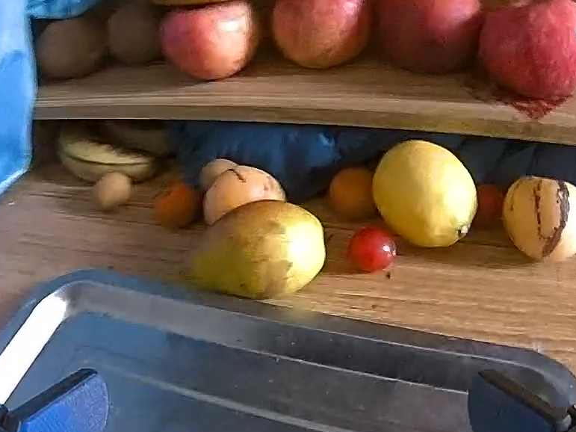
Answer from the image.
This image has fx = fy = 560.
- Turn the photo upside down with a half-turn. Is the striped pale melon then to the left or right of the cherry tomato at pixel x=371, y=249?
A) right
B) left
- B
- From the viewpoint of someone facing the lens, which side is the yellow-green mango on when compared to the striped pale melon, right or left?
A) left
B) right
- B
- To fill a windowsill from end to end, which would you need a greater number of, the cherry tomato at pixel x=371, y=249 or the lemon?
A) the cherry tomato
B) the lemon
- A
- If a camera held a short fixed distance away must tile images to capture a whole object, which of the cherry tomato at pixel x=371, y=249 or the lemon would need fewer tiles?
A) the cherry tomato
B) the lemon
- A
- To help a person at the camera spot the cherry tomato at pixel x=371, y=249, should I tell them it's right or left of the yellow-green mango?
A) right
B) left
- A
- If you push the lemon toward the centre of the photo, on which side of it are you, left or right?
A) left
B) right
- B
